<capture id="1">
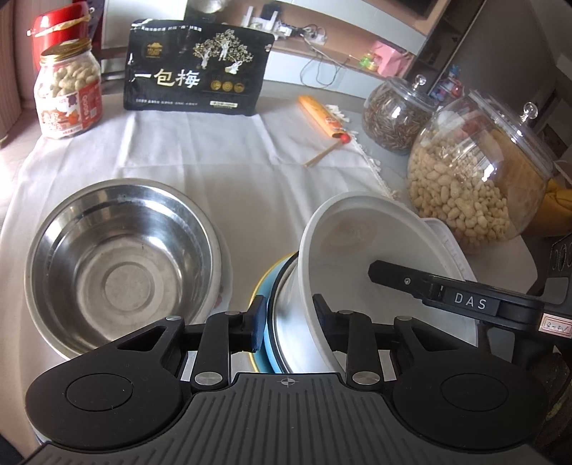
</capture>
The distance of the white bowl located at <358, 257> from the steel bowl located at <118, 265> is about 0.221 m.
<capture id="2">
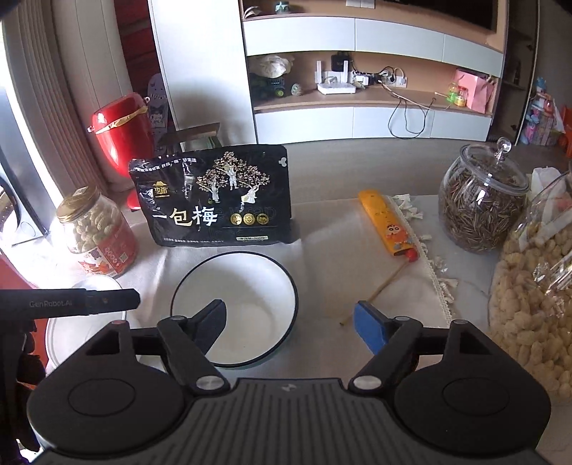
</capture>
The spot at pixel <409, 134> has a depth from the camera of 1.522 m.
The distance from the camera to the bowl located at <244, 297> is 0.345 m.
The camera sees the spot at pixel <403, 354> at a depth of 0.067 m.
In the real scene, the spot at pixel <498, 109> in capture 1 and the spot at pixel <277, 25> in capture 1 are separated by 1.775 m, point to point.
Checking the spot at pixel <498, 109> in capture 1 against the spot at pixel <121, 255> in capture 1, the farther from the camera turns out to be the spot at pixel <498, 109> in capture 1.
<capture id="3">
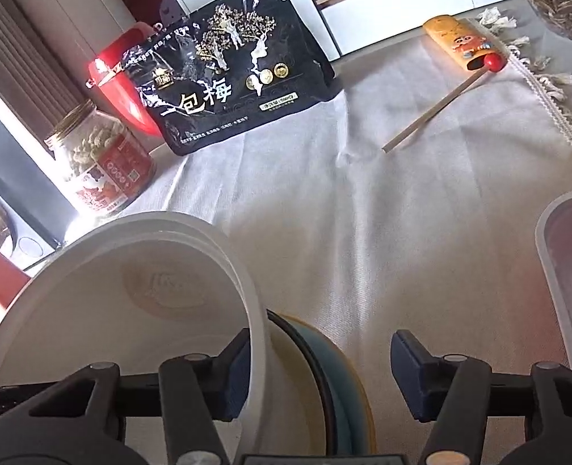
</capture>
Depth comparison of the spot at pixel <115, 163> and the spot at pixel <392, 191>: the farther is the spot at pixel <115, 163>.
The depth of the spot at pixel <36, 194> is 1.541 m.
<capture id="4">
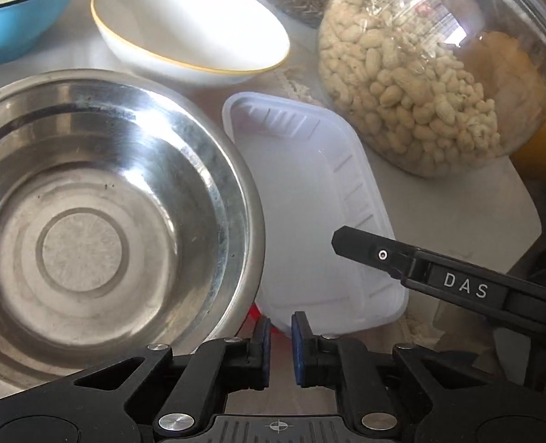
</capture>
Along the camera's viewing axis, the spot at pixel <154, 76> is 0.193 m out.
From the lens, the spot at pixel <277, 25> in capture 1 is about 1.452 m away.
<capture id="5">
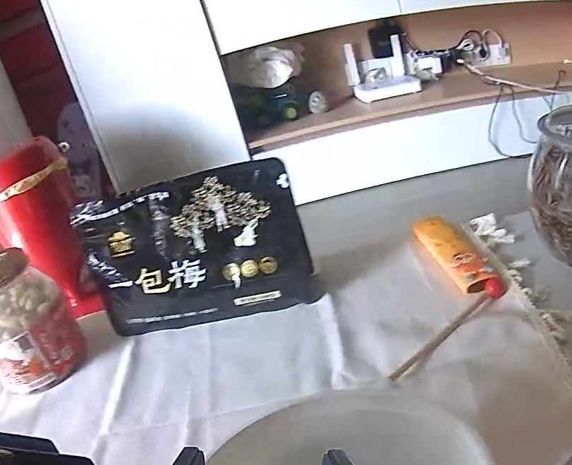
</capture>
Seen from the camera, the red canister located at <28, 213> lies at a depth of 1.211 m.
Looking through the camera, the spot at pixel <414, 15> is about 1.848 m away.
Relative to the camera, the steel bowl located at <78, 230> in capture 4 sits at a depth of 0.173 m.
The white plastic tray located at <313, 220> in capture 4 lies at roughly 0.258 m from the camera.
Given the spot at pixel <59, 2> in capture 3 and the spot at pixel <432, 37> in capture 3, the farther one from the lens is the spot at pixel <59, 2> in capture 3.
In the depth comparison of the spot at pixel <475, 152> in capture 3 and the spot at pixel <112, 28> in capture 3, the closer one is the spot at pixel <475, 152> in capture 3.
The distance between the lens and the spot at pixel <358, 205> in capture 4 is 0.259 m.
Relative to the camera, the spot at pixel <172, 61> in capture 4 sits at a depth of 0.174 m.
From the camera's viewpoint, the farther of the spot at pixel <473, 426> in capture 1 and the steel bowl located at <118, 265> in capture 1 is the steel bowl located at <118, 265> in capture 1.
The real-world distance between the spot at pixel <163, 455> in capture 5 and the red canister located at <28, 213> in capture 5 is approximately 0.994 m.
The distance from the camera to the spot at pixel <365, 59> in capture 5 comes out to 1.907 m.
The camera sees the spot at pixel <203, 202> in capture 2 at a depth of 0.374 m.
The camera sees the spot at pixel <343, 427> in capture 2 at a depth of 0.042 m.
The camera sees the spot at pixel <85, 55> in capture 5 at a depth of 1.494 m.
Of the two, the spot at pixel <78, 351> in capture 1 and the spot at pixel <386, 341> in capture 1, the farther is the spot at pixel <78, 351> in capture 1.
